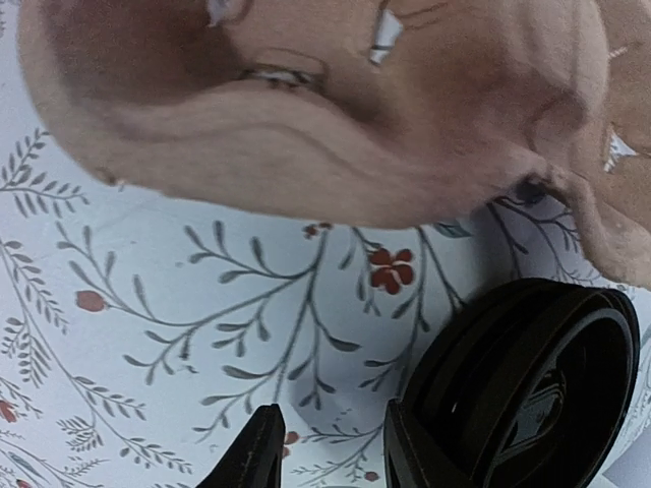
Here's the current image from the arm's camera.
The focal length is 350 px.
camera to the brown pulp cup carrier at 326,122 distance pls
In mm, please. Its depth is about 51mm.
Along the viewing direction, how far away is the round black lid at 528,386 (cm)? I'd estimate 6.8cm.
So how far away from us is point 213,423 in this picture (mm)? Estimated at 105mm.
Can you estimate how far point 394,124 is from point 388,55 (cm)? That's roughly 2.2cm.
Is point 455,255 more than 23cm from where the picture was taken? no
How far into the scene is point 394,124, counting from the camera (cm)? 8.6cm, roughly.
